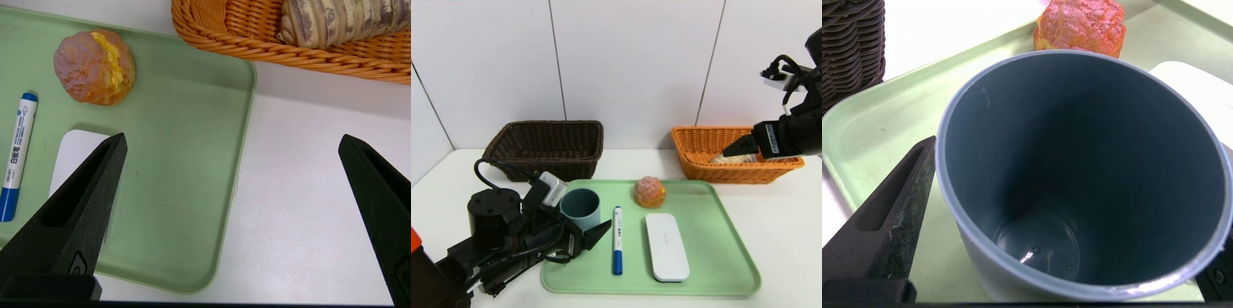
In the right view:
**Work out how far the spot at 901,97 is from the camera's viewpoint.**
211 millimeters.

**What's the distance from my viewpoint to the cup wall at 1083,171?**
125 millimeters.

**The spot at 919,121 is how far from the camera?**
200 millimeters.

**I want to know how far the spot at 1051,51 is from the camera.**
88 millimeters.

